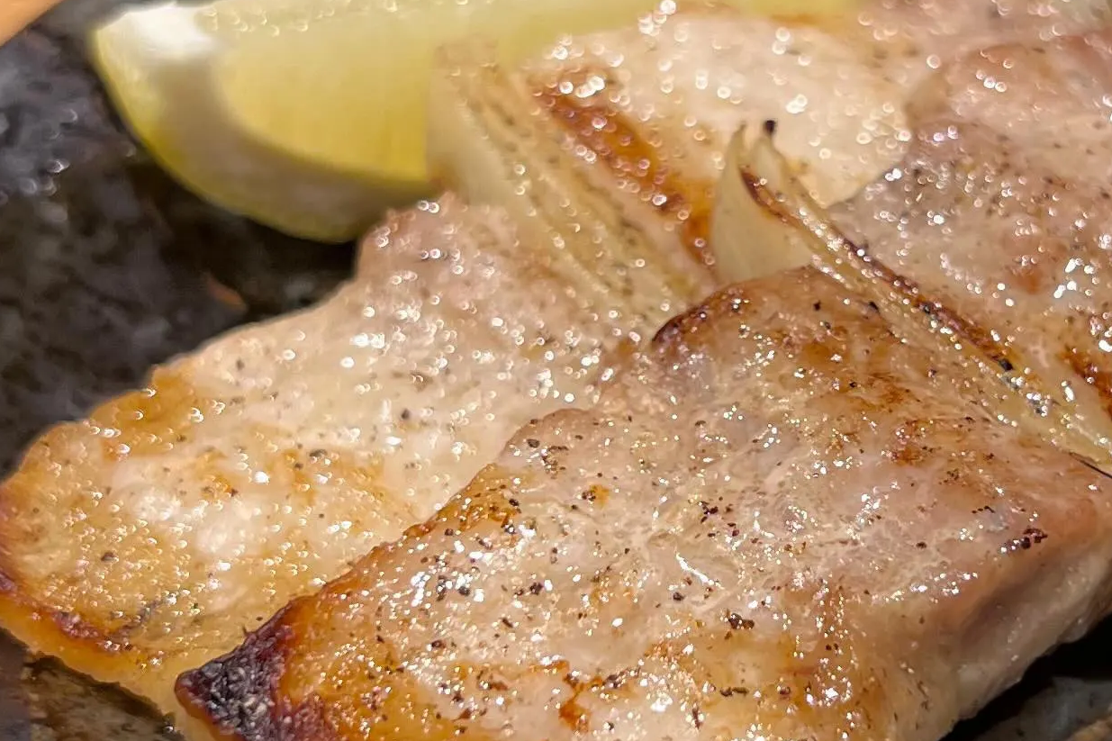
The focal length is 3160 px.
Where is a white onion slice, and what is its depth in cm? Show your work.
Pixel: (548, 186)
Endpoints: (431, 77), (679, 310)
Size in pixels = √((679 − 431)² + (310 − 77)²) = 340 px
True size ≈ 2.4 cm
Distance from the camera = focal length × true size ÷ size in pixels = 3160 × 2.4 ÷ 340 = 22.3 cm
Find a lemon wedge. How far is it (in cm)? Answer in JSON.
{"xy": [377, 30], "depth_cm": 23.7}
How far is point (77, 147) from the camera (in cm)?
23.7
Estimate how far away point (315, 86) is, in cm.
23.6
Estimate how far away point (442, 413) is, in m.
0.214
